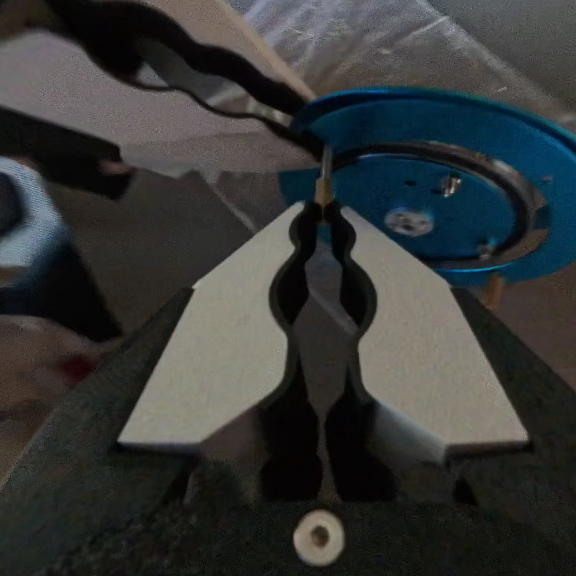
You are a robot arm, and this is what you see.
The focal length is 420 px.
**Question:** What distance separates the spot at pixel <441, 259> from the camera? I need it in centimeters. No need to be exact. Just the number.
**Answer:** 18

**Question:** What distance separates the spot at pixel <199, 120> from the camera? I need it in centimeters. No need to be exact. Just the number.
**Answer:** 13

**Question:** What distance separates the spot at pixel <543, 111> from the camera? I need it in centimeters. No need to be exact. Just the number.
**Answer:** 21

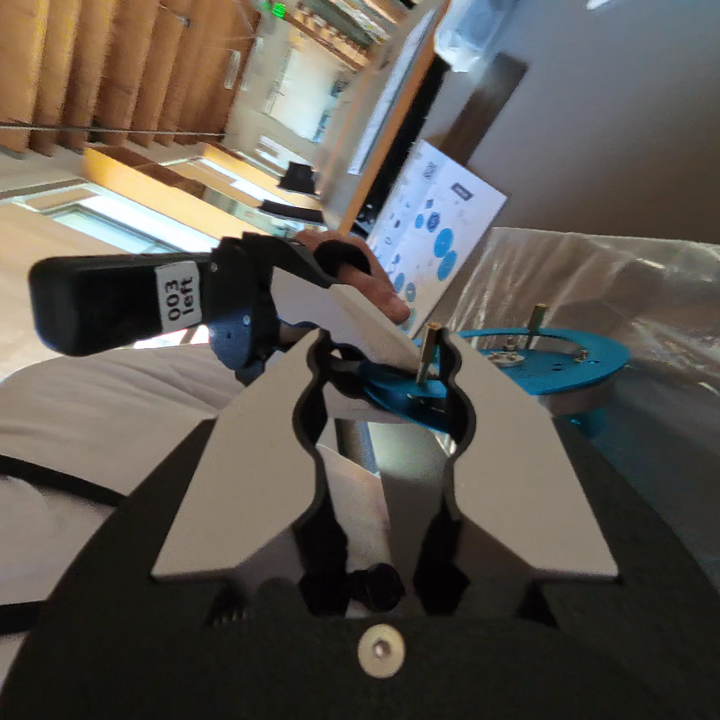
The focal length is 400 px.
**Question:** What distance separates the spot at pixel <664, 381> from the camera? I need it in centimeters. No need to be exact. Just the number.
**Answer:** 17

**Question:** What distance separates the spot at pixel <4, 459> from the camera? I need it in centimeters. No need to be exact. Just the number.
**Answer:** 29

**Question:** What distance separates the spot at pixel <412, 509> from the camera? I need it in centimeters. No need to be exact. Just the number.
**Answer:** 31

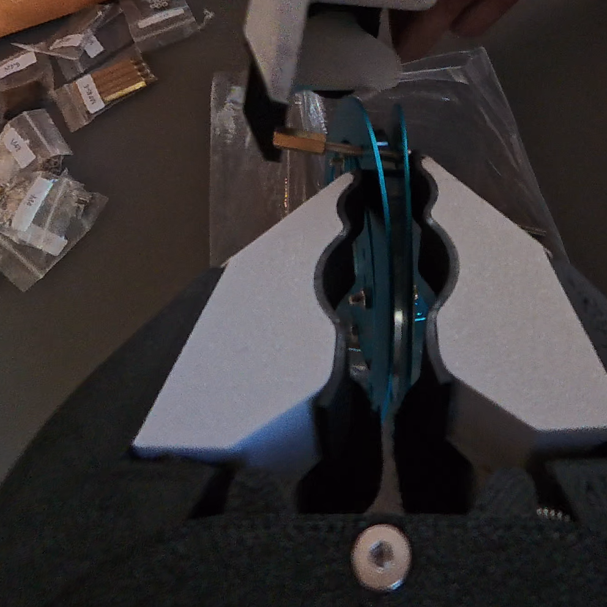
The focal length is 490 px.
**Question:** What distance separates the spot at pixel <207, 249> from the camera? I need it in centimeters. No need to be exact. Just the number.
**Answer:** 27

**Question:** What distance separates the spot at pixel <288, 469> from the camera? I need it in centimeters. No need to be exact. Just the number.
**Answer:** 8

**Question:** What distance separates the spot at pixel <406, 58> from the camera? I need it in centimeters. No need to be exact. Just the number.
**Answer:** 21

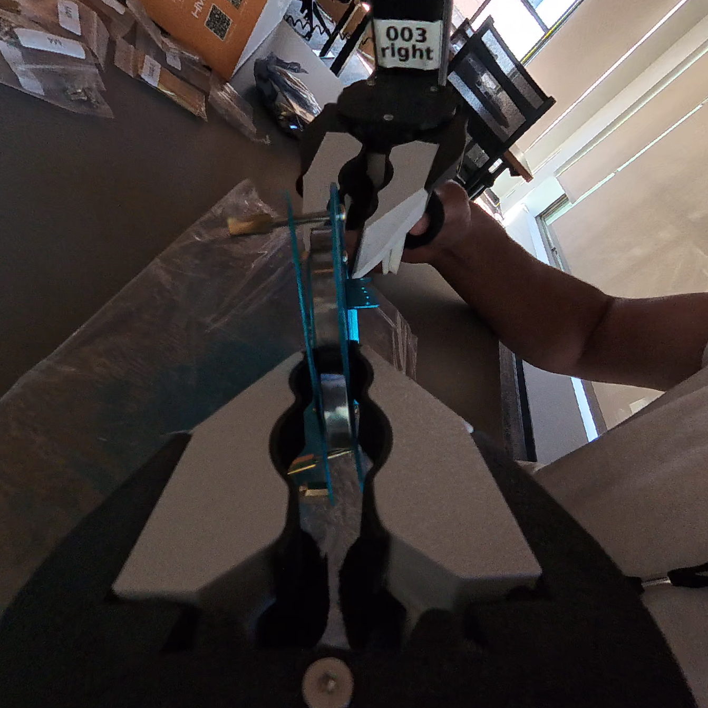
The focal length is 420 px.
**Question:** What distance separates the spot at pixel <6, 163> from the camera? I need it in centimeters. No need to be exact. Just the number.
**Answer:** 18

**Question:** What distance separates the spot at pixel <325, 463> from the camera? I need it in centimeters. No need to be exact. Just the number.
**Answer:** 13

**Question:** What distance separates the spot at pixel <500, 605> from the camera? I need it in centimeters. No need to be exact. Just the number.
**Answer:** 6

